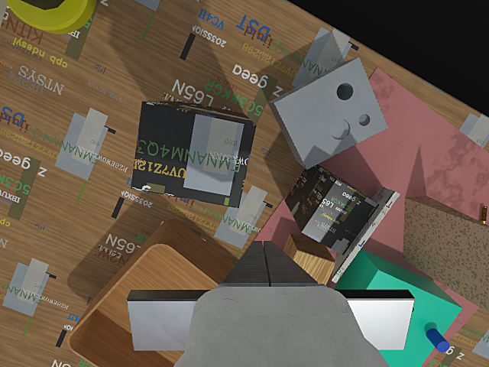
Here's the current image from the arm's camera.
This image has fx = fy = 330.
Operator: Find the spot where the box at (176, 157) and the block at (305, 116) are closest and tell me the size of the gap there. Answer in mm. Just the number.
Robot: 30
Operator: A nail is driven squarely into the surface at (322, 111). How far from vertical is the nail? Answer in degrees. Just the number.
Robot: 0
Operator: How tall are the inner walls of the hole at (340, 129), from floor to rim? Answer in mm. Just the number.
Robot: 4
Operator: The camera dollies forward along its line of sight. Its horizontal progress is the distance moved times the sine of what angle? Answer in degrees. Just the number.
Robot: 14
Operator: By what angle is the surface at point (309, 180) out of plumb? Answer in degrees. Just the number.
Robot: 0
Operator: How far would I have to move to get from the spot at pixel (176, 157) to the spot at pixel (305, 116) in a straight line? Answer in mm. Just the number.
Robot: 178
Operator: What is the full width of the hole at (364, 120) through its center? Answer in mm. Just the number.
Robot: 12
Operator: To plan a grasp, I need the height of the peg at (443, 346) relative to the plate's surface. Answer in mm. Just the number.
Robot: 22
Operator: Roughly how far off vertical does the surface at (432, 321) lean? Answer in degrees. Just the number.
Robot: 90
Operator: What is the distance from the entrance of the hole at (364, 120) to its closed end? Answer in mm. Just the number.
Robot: 6
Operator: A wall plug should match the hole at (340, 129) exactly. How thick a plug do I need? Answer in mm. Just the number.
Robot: 21
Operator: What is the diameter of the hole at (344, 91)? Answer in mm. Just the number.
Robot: 17
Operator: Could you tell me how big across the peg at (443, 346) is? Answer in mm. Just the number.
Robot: 15
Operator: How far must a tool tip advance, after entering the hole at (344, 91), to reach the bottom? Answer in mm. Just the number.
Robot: 31
